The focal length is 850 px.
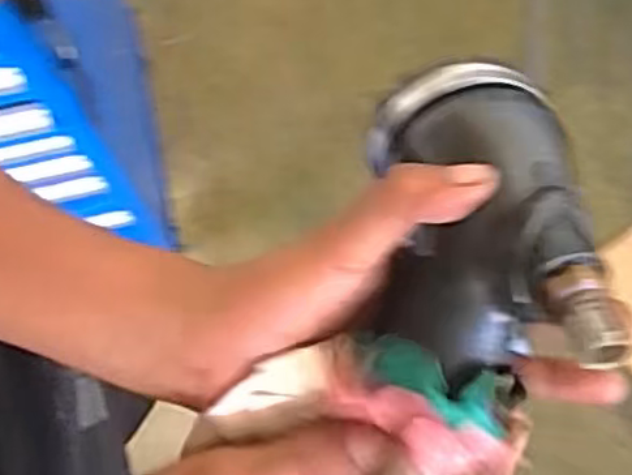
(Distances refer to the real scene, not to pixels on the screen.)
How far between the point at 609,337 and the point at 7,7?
50.5cm

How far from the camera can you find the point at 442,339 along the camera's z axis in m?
0.328

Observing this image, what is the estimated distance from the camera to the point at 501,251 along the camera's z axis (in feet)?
1.034

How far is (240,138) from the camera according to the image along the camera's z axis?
5.212 feet

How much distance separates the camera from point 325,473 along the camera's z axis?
0.328 metres

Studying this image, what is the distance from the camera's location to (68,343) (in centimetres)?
37.1

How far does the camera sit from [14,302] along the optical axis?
0.369 metres

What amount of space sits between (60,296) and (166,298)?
0.049 metres

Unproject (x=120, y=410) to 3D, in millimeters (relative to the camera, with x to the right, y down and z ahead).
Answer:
(-137, 118, 599)

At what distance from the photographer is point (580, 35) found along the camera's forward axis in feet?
5.426

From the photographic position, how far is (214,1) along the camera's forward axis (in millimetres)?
1668

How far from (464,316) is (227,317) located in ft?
0.302

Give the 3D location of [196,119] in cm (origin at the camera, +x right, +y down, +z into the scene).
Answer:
(-23.0, -22.7, 159.6)

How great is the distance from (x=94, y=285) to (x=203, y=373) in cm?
6.1

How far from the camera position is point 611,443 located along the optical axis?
4.669 ft

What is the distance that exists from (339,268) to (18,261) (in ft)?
0.476

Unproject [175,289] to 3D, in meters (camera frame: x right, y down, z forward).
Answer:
(-0.058, 0.020, 0.348)
